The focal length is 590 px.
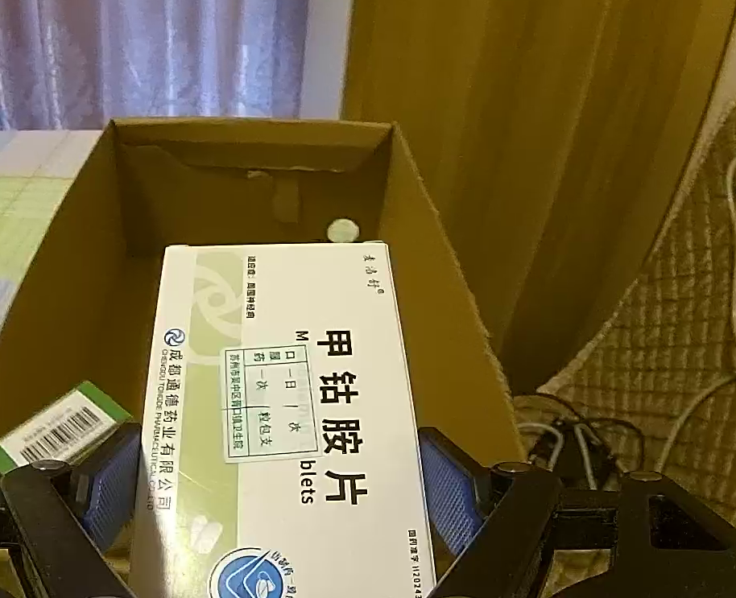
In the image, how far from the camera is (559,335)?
957 mm

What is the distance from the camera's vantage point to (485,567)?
0.07 m

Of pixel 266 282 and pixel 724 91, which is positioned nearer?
pixel 266 282

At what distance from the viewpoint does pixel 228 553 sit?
0.371ft

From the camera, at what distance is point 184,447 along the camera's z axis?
126 millimetres

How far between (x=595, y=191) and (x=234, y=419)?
0.76m

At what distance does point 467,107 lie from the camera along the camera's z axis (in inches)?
26.97

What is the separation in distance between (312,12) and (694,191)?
33.88 inches

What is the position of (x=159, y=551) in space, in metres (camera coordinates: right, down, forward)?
(-0.042, 0.053, 0.111)

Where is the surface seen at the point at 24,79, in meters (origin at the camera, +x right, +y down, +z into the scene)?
(-0.890, -0.590, 1.331)

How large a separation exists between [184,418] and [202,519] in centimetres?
2.5

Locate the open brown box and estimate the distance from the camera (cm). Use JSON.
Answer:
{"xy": [57, 317], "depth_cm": 29.1}

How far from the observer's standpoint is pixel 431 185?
75.0 cm

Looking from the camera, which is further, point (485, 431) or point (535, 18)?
point (535, 18)

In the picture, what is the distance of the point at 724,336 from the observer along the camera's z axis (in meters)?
0.60

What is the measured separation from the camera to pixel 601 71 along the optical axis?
66.7cm

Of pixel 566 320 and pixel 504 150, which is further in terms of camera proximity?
pixel 566 320

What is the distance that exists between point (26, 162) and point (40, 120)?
41.07 inches
